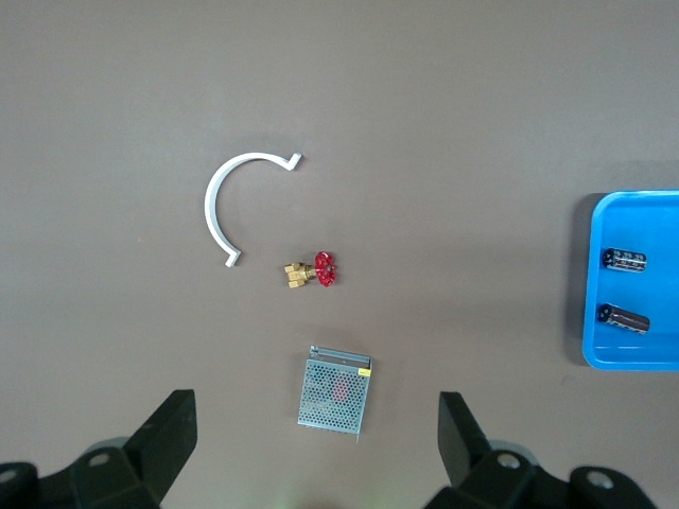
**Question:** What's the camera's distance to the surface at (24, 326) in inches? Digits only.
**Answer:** 26.8

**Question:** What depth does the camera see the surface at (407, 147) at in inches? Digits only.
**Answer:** 23.8

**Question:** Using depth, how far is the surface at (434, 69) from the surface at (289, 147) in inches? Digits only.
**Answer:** 9.4

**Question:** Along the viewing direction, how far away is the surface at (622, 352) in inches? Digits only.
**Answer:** 24.4

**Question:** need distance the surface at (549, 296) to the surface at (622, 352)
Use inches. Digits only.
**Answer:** 5.5

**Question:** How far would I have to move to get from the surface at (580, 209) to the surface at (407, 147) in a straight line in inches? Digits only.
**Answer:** 10.7

